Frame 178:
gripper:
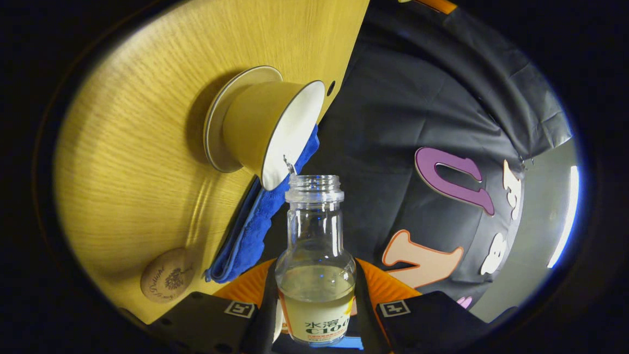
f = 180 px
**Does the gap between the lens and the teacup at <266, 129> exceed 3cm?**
Yes

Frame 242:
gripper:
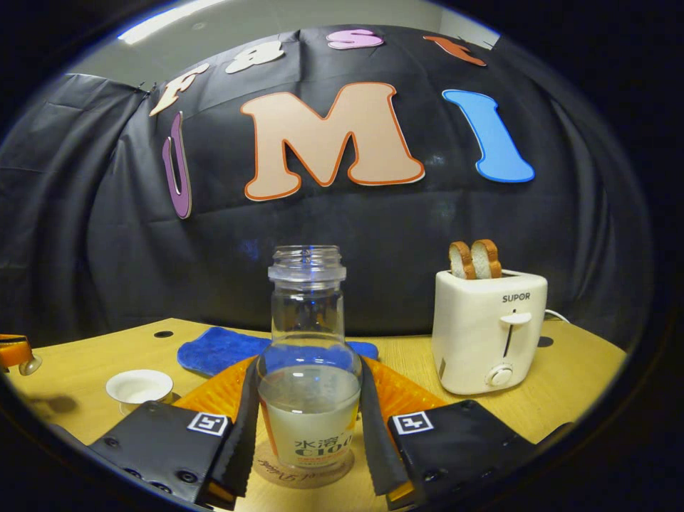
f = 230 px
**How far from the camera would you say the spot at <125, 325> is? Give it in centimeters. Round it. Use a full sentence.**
The spot at <125, 325> is at a depth of 53cm.

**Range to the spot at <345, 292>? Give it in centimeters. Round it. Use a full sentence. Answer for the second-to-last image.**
Measured from the camera, the spot at <345, 292> is 9cm away.

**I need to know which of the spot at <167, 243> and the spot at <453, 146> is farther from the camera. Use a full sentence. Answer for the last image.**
Seen from the camera, of the spot at <167, 243> and the spot at <453, 146> the further one is the spot at <167, 243>.

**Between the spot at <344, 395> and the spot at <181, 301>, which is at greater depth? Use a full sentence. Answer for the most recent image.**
Out of the spot at <344, 395> and the spot at <181, 301>, the one further from the camera is the spot at <181, 301>.

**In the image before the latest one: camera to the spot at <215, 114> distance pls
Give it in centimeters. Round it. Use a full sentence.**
Looking through the camera, the spot at <215, 114> is about 7cm away.

